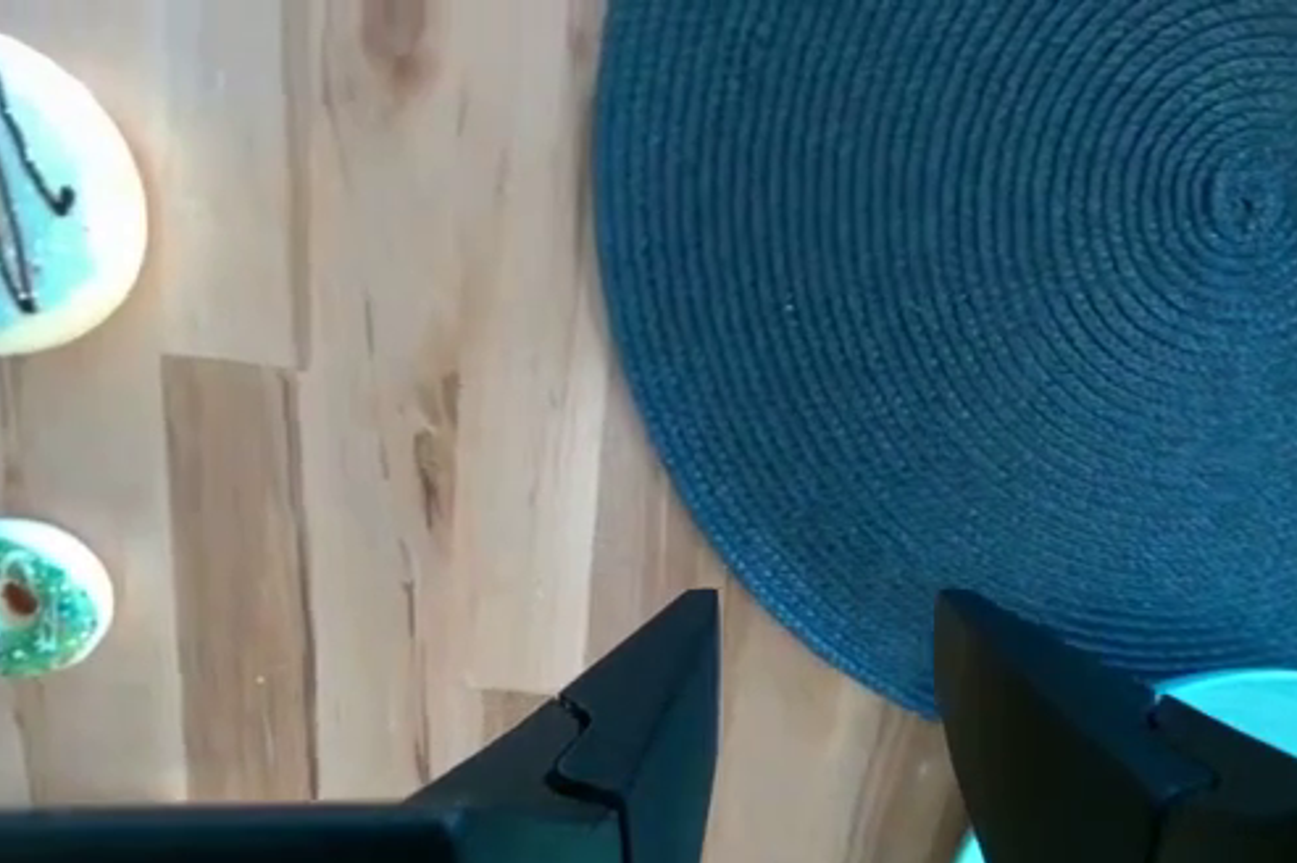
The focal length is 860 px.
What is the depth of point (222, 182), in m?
0.243
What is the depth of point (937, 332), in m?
0.260
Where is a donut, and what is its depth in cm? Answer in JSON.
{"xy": [17, 588], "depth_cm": 26.2}
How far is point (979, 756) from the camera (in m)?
0.091
